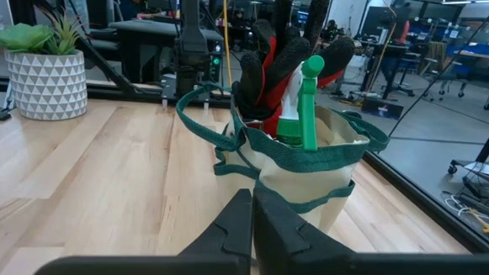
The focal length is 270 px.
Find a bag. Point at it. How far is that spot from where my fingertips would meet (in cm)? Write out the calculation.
Where the fingertips would meet: pixel (254, 199), depth ≈ 10.9 cm
Bag: pixel (306, 176), depth ≈ 21.4 cm
Forward = object depth - fingertip depth = 21.4 - 10.9 = 10.5 cm
Right of the fingertips ≈ 5.2 cm
Down from the fingertips ≈ 0.0 cm
Distance = √(forward² + right² + down²) = √(10.5² + 5.2² + 0.0²) = 11.7 cm
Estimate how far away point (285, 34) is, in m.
0.25
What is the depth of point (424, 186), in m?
2.30
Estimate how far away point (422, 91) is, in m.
5.42
